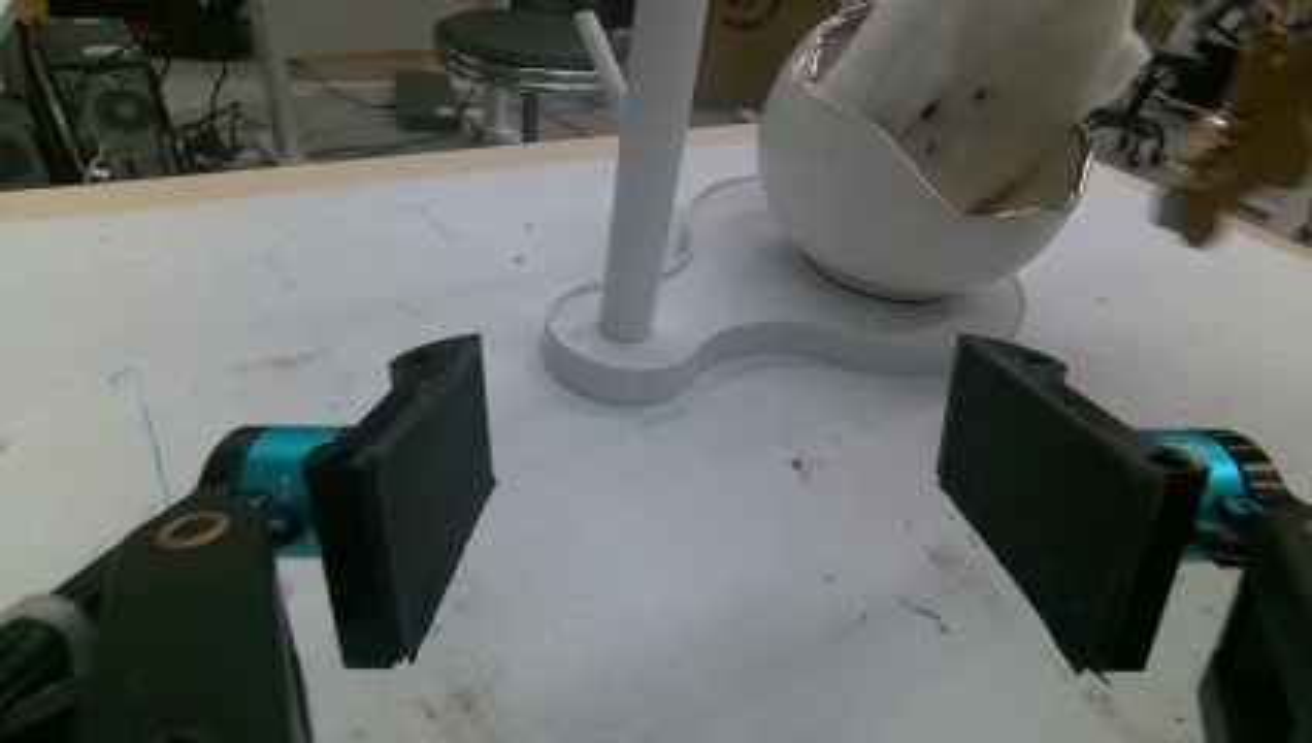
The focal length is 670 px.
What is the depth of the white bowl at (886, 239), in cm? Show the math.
Actual size ≈ 12.3 cm
Edges: (770, 96), (1039, 249)
Size in the image = √((1039 − 770)² + (249 − 96)²) = 309 px
Depth = focal length × actual size / size in the image = 670 × 12.3 / 309 = 26.7 cm
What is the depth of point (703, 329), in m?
0.260
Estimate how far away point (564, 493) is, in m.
0.203
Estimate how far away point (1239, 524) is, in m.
0.070
